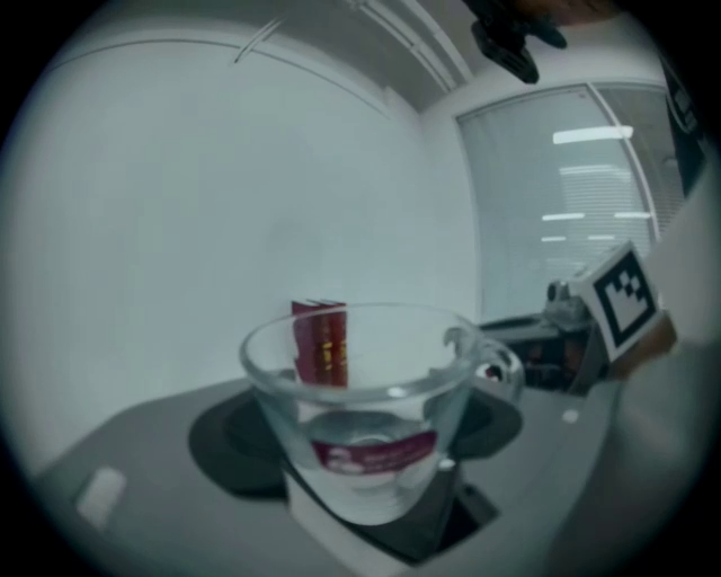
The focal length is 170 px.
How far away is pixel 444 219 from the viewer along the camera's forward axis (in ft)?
3.342

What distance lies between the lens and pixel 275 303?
46.5 centimetres

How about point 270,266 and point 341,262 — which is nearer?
point 270,266

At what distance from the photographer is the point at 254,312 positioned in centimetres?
42.5

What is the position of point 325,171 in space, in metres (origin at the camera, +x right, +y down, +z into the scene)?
(-0.138, -0.435, 0.551)

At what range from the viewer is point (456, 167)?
2.988 feet

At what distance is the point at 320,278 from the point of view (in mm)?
559

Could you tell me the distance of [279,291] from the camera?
1.552ft

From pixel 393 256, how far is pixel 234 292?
654 millimetres

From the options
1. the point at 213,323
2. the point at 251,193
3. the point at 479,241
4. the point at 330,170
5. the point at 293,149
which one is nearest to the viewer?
the point at 213,323

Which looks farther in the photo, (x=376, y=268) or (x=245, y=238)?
(x=376, y=268)

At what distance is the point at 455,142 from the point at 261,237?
136.6cm

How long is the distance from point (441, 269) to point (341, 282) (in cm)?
74.3

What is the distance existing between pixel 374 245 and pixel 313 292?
13.25 inches

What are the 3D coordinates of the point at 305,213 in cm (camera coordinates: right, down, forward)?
(-18.4, -24.7, 51.5)

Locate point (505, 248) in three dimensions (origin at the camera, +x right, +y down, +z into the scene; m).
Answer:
(0.792, -0.225, 0.766)

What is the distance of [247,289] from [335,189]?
46.2 centimetres

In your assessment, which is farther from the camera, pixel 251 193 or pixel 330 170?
pixel 330 170

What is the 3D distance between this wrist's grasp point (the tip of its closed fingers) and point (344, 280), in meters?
0.521

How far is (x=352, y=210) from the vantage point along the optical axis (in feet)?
2.082

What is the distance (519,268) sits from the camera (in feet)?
2.336

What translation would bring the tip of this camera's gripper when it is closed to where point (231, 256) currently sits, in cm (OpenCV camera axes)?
(-35.5, -14.0, 27.4)

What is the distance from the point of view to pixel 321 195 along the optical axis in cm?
54.8

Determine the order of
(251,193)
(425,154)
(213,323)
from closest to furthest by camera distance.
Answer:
(213,323) < (251,193) < (425,154)

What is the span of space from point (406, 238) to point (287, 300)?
65.8cm

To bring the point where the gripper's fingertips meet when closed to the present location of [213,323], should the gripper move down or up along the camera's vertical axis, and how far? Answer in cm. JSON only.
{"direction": "down", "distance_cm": 3.8}

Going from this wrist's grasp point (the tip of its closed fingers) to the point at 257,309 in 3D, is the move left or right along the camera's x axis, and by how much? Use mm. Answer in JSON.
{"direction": "left", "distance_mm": 302}
